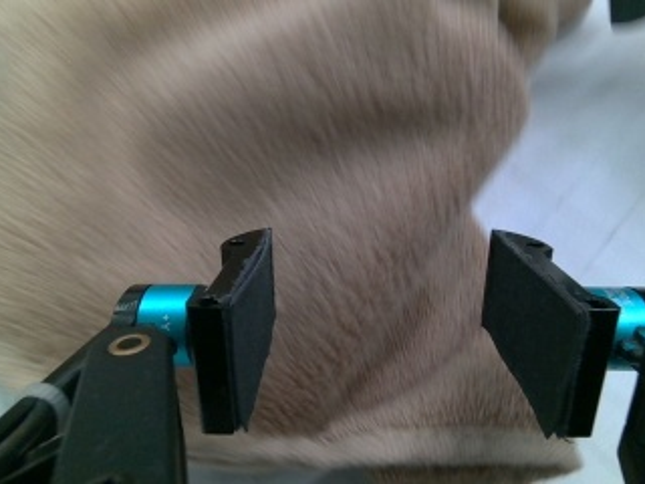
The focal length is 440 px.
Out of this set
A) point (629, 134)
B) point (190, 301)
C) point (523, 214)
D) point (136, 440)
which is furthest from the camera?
point (629, 134)

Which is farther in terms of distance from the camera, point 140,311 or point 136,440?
point 140,311

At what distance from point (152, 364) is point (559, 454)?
100mm

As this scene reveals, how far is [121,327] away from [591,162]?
20.6 cm

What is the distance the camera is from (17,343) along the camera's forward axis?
0.111 m

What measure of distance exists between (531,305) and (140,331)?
0.069 meters

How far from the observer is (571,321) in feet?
0.221

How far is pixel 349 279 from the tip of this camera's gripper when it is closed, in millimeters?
7

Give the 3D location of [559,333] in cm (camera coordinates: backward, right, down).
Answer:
(-7.0, 3.9, 1.5)

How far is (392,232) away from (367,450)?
5.2 centimetres

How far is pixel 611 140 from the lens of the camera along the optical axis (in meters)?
0.206

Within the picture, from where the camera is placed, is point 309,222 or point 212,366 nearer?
point 212,366

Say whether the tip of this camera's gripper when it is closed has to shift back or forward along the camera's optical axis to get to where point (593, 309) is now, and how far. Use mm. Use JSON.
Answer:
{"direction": "back", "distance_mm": 47}

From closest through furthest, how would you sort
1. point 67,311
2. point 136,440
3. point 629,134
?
point 136,440 → point 67,311 → point 629,134

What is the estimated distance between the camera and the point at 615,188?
18.9cm

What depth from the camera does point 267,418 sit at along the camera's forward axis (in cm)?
10.4

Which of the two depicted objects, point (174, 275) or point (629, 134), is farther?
point (629, 134)

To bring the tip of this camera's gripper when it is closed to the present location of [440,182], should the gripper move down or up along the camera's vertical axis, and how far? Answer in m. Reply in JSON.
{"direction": "up", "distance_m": 0.024}

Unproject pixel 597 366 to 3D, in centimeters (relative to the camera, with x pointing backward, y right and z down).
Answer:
(-6.6, 4.3, 1.9)

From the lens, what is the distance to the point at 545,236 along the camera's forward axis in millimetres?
172

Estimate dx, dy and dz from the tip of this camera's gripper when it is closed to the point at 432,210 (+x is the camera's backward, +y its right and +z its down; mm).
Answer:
(-5, 16, -16)

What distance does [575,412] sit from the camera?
0.222ft

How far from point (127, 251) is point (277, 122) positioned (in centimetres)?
5.2

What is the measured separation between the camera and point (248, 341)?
78mm

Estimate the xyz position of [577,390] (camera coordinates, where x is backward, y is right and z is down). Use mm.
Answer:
(-67, 40, 23)

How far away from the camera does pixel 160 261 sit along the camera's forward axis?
119 millimetres
